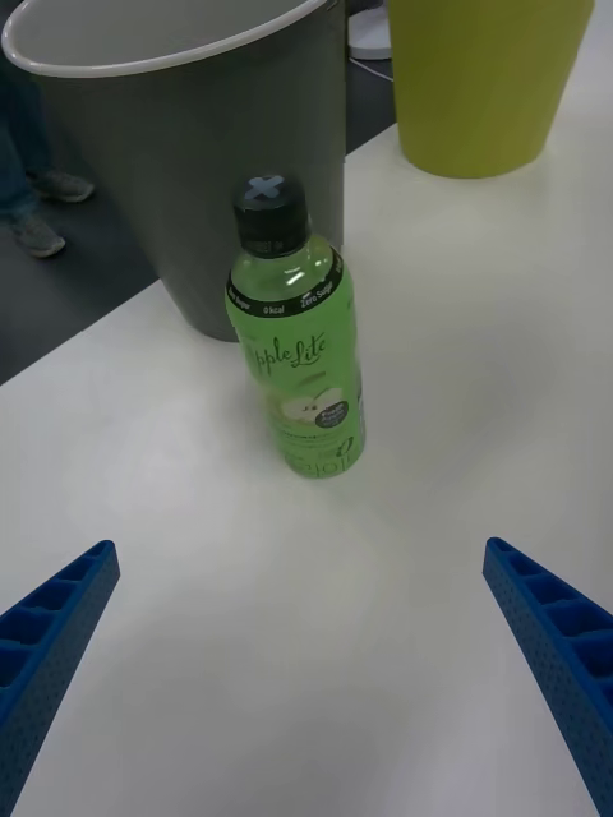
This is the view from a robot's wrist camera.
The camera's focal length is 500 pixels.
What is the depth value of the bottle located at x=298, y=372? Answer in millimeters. ~251 mm
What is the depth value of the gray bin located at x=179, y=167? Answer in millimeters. ~288 mm
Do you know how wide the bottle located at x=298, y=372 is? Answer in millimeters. ~59 mm
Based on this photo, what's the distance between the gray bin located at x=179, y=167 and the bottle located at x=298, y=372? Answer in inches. ~5.7 in
